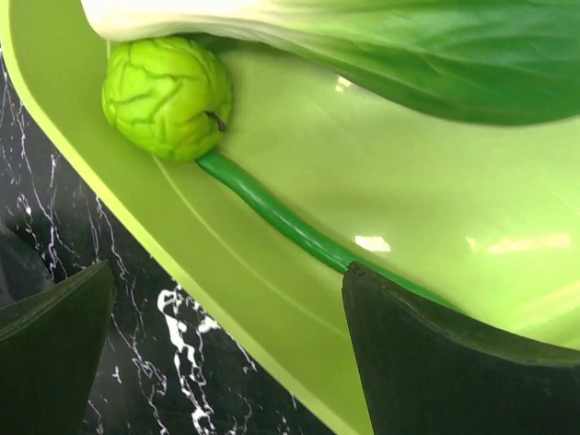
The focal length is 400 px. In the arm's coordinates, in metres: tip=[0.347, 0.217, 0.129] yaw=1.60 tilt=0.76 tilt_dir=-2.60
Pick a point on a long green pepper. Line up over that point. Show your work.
Long green pepper: at (274, 218)
Spot straight below the gripper: (298, 214)
Error right in the image ≈ -0.012 m
Error up in the image ≈ -0.003 m
Image right, in the arm's axes = (cos(yaw), sin(yaw)) = (cos(1.60), sin(1.60)) = (-0.029, 1.000)
Image up, in the arm's axes = (-sin(yaw), cos(yaw)) = (-1.000, -0.029)
Move = error right × image right + error up × image up = -0.012 × (-0.029, 1.000) + (-0.003) × (-1.000, -0.029) = (0.003, -0.012) m
Target = tip + move = (0.347, 0.217) + (0.003, -0.012) = (0.350, 0.205) m
Distance to move = √(0.003² + (-0.012)²) = 0.012 m
Lined up before moving (within 0.02 m)? 0.012 < 0.02, so yes
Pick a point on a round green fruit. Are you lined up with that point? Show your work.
Round green fruit: at (166, 97)
Spot straight below the gripper: (298, 214)
Error right in the image ≈ -0.052 m
Error up in the image ≈ 0.066 m
Image right, in the arm's axes = (cos(yaw), sin(yaw)) = (cos(1.60), sin(1.60)) = (-0.029, 1.000)
Image up, in the arm's axes = (-sin(yaw), cos(yaw)) = (-1.000, -0.029)
Move = error right × image right + error up × image up = -0.052 × (-0.029, 1.000) + 0.066 × (-1.000, -0.029) = (-0.064, -0.054) m
Target = tip + move = (0.347, 0.217) + (-0.064, -0.054) = (0.283, 0.163) m
Distance to move = √((-0.064)² + (-0.054)²) = 0.084 m
Lined up (within 0.02 m)? 0.084 ≥ 0.02, so no
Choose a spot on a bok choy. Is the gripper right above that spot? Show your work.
Bok choy: at (394, 38)
Spot straight below the gripper: (298, 214)
Error right in the image ≈ 0.050 m
Error up in the image ≈ 0.086 m
Image right, in the arm's axes = (cos(yaw), sin(yaw)) = (cos(1.60), sin(1.60)) = (-0.029, 1.000)
Image up, in the arm's axes = (-sin(yaw), cos(yaw)) = (-1.000, -0.029)
Move = error right × image right + error up × image up = 0.050 × (-0.029, 1.000) + 0.086 × (-1.000, -0.029) = (-0.087, 0.048) m
Target = tip + move = (0.347, 0.217) + (-0.087, 0.048) = (0.260, 0.265) m
Distance to move = √((-0.087)² + 0.048²) = 0.099 m
Lined up (within 0.02 m)? 0.099 ≥ 0.02, so no
